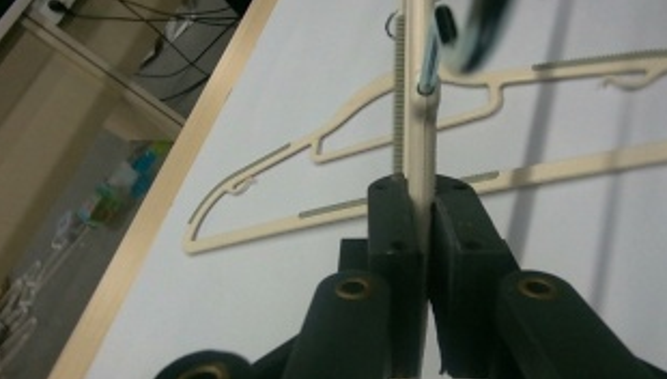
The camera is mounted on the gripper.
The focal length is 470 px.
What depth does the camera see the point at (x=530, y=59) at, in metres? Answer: 0.301 m.
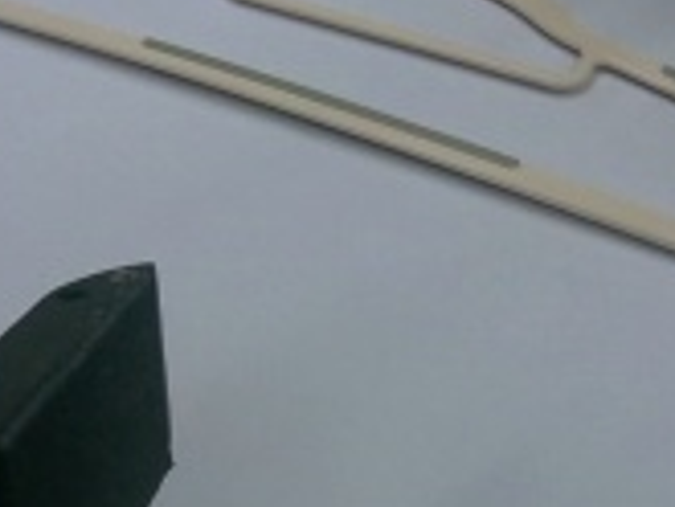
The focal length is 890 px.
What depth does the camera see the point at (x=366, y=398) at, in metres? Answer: 0.233 m.
